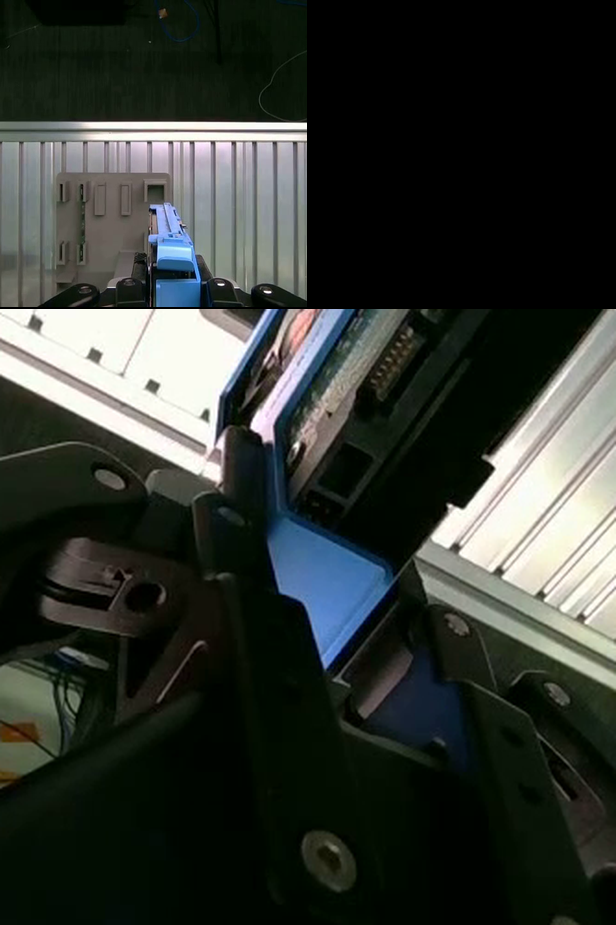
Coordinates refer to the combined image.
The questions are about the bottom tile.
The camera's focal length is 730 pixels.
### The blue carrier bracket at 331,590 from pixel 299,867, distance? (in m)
0.078

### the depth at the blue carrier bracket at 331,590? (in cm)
14.2

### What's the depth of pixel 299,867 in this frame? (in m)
0.068

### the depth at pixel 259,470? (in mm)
142

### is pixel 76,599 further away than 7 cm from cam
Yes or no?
yes

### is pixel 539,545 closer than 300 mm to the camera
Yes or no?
no

